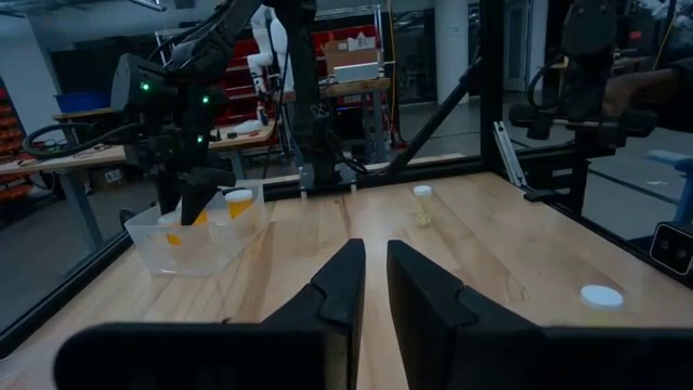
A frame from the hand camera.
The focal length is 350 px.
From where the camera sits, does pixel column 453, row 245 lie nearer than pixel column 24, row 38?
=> yep
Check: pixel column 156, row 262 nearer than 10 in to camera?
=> nope
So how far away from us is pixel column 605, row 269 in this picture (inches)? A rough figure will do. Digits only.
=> 16
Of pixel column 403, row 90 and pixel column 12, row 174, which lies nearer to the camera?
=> pixel column 12, row 174
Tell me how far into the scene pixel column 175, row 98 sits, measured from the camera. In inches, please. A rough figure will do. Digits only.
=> 19
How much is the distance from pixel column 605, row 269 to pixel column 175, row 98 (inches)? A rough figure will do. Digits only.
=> 23
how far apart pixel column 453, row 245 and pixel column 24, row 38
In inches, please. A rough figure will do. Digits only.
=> 229
